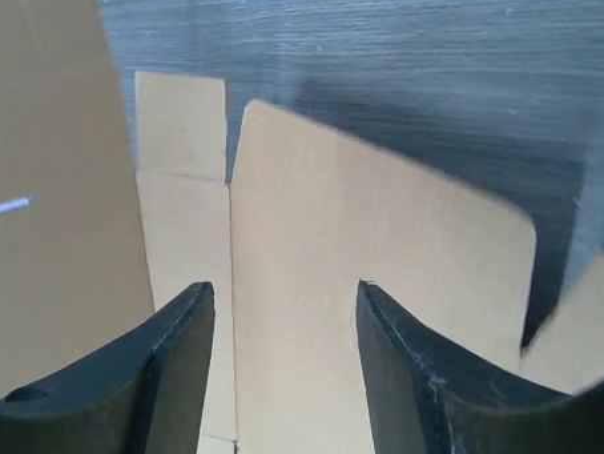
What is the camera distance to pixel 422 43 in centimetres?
24.4

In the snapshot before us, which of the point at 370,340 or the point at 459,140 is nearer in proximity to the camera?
the point at 370,340

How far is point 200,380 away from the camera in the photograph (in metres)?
0.125

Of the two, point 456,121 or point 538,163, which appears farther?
point 456,121

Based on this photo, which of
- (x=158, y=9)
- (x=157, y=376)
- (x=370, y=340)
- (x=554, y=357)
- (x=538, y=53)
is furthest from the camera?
(x=158, y=9)

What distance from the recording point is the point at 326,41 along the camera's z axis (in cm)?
28.3

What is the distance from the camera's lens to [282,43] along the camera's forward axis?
0.305m

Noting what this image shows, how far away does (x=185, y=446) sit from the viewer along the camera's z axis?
10.8 centimetres

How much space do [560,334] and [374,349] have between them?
0.501 feet

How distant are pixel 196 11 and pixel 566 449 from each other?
1.191 ft

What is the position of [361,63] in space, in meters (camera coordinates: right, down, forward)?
(0.031, -0.085, 0.271)

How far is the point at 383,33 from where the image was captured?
10.12 inches

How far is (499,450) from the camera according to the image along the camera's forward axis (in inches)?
2.00

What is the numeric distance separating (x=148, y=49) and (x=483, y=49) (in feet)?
0.894

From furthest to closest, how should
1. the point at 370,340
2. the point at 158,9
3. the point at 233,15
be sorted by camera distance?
the point at 158,9 > the point at 233,15 > the point at 370,340

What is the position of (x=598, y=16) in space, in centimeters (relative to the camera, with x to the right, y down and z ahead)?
(10.9, -7.7, 19.3)

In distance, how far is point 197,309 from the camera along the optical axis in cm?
12.4

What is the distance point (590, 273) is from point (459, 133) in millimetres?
81

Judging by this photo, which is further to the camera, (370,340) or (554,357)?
(554,357)

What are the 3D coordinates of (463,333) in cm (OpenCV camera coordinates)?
(7.3, 4.8, 23.8)

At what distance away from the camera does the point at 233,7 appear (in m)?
0.326

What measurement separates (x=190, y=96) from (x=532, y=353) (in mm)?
274

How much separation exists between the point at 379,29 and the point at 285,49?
67mm
